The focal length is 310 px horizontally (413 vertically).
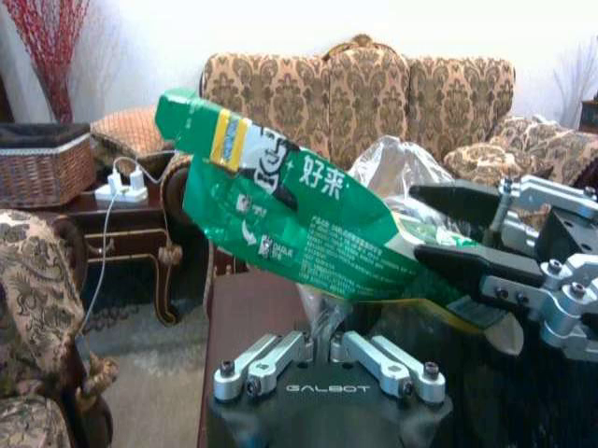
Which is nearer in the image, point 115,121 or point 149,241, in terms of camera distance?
point 149,241

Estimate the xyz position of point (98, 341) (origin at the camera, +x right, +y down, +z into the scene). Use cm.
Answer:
(-95.1, 40.0, 139.9)

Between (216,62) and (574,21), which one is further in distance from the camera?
(574,21)

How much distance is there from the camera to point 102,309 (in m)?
1.49

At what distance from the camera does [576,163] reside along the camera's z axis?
1573mm

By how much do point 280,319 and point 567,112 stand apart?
3.08m

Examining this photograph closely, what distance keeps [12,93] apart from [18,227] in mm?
1537

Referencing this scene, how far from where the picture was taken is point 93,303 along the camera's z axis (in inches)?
55.22

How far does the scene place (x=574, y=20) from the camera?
234.3 cm

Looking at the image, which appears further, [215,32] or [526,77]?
[526,77]

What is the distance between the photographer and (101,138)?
59.18 inches

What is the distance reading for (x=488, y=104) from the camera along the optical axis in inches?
79.71

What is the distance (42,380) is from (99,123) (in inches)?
45.94

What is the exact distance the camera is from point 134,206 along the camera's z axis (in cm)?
131.6

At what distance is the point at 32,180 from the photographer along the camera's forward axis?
120.5 centimetres

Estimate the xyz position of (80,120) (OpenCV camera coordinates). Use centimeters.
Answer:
(-138.2, -49.5, 187.2)

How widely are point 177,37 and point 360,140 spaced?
123.0 centimetres

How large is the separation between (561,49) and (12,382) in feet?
11.39

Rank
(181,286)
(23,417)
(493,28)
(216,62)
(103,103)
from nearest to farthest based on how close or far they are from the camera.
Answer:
1. (23,417)
2. (181,286)
3. (216,62)
4. (103,103)
5. (493,28)

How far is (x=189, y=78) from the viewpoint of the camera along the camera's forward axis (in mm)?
1932

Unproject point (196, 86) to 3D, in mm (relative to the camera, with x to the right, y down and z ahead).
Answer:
(-686, -682, 1953)

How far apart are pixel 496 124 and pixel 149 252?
7.321 ft

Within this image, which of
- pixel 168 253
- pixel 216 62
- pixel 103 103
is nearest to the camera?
pixel 168 253
